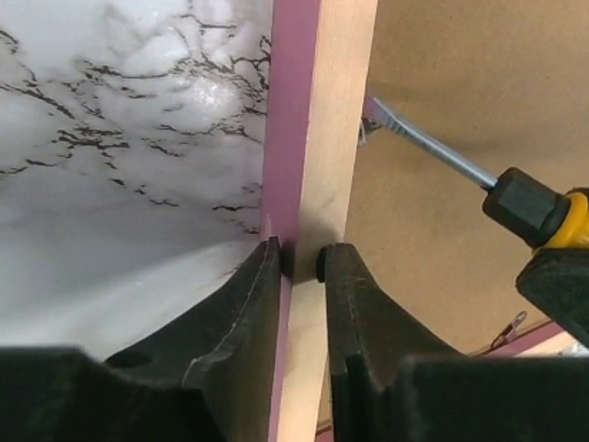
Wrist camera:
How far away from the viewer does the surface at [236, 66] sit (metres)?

about 0.133 metres

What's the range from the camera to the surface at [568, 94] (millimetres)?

about 187 millimetres

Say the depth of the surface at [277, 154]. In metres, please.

about 0.143 metres

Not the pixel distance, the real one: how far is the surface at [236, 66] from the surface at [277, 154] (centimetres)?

about 2.4 centimetres

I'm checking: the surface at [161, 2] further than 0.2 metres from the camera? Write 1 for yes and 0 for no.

0

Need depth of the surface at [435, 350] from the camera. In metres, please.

about 0.079 metres

